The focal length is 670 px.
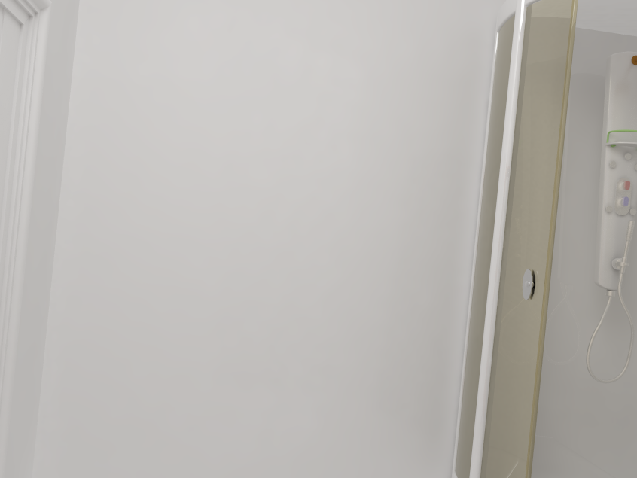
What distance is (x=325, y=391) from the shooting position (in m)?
2.76

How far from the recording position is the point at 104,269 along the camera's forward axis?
266 cm

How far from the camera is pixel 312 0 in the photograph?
275 cm

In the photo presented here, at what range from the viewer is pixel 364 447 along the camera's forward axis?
2774mm

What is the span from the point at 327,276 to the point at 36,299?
111 cm

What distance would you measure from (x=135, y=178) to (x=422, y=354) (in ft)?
4.53

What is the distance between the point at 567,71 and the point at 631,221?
0.71 metres

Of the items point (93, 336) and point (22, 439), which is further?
point (93, 336)

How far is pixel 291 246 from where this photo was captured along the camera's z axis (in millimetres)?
2742

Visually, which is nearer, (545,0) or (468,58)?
(545,0)

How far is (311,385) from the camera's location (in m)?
2.75

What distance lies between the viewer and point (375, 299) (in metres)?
2.78

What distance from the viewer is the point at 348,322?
277cm

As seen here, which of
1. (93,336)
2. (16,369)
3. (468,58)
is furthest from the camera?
(468,58)

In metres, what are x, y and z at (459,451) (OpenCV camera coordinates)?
(0.57, 0.86, 2.68)

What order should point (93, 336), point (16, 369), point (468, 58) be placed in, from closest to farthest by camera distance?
1. point (16, 369)
2. point (93, 336)
3. point (468, 58)

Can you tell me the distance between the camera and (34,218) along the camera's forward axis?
2.35 metres

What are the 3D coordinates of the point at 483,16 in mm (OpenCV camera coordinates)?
(698, -942, 2833)

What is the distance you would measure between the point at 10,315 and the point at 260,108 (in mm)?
1232

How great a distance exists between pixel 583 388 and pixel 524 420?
73cm

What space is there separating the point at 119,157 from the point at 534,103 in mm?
1595

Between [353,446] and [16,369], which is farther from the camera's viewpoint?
[353,446]

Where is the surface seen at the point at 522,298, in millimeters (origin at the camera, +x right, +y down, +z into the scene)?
(717, 209, 2328)
